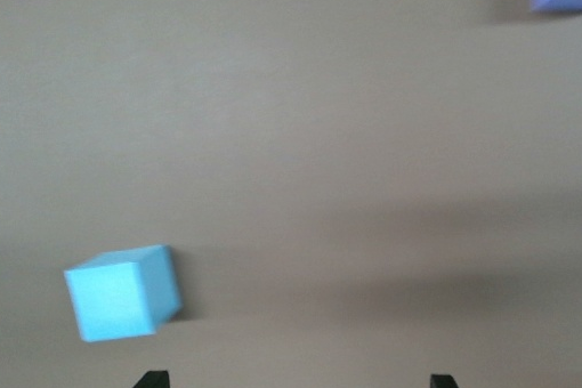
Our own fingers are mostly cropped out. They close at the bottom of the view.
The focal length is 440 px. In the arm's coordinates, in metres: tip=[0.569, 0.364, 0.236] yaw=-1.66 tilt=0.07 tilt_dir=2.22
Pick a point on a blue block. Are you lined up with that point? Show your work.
Blue block: at (122, 291)
Where the gripper would land: (331, 244)
Gap right in the image ≈ -0.166 m
Gap up in the image ≈ -0.025 m
Image right, in the arm's axes = (cos(yaw), sin(yaw)) = (cos(-1.66), sin(-1.66)) = (-0.089, -0.996)
Image up, in the arm's axes = (-sin(yaw), cos(yaw)) = (0.996, -0.089)
Move = gap right × image right + gap up × image up = -0.166 × (-0.089, -0.996) + (-0.025) × (0.996, -0.089) = (-0.010, 0.168) m
Goal = tip + move = (0.569, 0.364) + (-0.010, 0.168) = (0.559, 0.532) m
Length of the move = √((-0.010)² + 0.168²) = 0.168 m
Lined up (within 0.02 m)? 0.168 ≥ 0.02, so no
